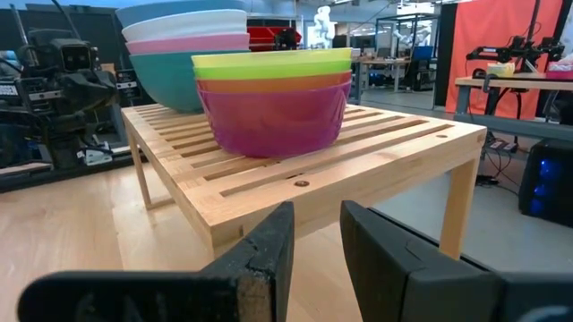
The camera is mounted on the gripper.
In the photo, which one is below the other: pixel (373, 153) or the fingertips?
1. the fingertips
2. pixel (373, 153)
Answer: 1.
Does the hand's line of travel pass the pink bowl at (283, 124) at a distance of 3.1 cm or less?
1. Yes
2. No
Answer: 1.
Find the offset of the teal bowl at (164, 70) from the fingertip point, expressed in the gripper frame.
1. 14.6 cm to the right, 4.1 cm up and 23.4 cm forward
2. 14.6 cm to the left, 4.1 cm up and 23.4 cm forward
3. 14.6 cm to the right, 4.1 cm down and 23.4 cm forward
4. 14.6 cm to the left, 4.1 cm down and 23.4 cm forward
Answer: 2.
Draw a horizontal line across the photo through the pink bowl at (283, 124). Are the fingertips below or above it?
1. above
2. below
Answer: 2.
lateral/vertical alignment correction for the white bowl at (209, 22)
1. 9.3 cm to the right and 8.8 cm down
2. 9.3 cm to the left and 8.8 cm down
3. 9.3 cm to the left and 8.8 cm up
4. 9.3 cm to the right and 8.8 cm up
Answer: 3.
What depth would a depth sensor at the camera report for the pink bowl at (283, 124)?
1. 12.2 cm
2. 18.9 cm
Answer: 2.
